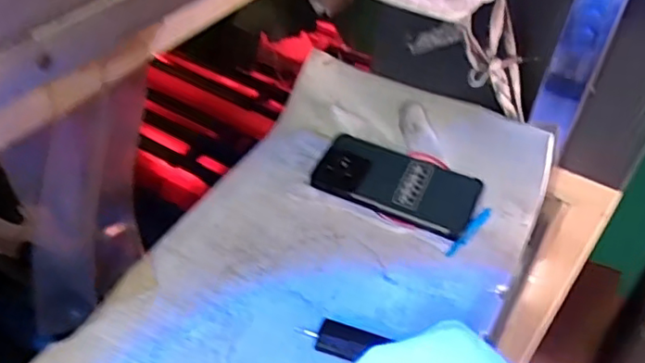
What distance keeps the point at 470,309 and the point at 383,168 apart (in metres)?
0.17

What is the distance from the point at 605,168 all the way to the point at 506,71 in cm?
17.4

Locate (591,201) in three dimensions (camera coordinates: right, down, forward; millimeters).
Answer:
(289, 21, 651)

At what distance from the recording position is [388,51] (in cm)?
67.6

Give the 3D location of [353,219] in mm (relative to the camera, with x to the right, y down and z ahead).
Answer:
(31, 38, 607)

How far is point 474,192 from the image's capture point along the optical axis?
62.3cm

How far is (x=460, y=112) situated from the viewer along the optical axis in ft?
2.10

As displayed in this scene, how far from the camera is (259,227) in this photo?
581 mm

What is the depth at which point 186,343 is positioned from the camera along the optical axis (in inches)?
19.75

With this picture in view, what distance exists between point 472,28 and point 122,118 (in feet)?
0.96

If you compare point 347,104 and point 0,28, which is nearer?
point 0,28

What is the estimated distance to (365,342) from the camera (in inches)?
19.89

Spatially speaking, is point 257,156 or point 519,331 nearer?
point 257,156

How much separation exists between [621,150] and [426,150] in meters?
0.19

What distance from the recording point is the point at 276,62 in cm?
82.3

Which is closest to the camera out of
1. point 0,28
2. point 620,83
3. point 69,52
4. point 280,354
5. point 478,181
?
point 0,28

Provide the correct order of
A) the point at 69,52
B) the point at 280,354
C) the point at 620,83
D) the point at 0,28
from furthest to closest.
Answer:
the point at 620,83 → the point at 280,354 → the point at 69,52 → the point at 0,28

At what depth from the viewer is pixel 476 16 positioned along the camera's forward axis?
1.653 feet

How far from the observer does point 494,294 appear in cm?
56.4

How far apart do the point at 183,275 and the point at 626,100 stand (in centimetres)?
44.0

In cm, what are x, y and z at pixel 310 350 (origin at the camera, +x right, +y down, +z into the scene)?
(-0.9, 13.9, 50.6)

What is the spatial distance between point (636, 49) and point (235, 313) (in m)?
0.41

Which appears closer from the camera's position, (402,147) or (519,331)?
(402,147)
